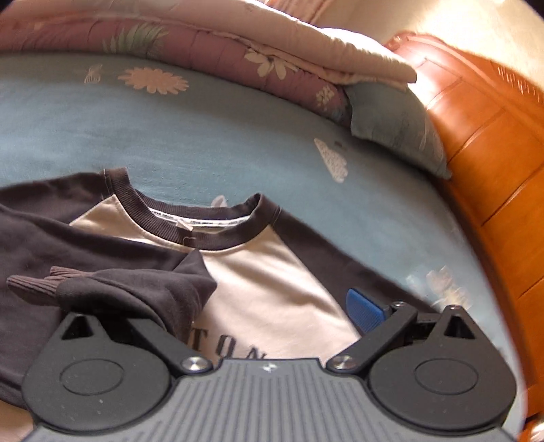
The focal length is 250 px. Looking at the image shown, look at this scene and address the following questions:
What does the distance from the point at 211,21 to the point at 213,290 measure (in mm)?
630

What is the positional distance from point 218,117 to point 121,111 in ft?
0.553

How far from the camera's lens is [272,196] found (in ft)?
1.054

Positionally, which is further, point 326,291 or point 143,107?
point 143,107

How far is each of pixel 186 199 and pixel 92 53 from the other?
0.571m

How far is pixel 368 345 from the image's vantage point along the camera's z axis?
0.065 m

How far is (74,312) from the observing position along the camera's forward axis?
0.069m

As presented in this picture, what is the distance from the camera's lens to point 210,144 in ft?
1.117

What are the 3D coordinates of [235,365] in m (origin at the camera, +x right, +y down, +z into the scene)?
(-0.008, 0.034, 0.056)

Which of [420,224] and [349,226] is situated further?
[420,224]

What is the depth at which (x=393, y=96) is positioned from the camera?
2.006ft

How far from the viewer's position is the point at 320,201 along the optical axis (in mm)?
365

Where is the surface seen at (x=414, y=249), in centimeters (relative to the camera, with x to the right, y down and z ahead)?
(26.7, 3.8, 41.4)

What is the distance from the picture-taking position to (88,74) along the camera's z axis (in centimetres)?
33.7

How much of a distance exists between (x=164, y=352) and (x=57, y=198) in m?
0.220

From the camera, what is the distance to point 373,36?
4.562ft

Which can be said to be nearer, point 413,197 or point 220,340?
point 220,340

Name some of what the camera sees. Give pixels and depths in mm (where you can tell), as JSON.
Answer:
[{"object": "folded quilt", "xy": [306, 44], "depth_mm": 545}, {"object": "wooden headboard", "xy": [483, 143]}, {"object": "dark sleeve", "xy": [129, 292], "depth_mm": 87}]
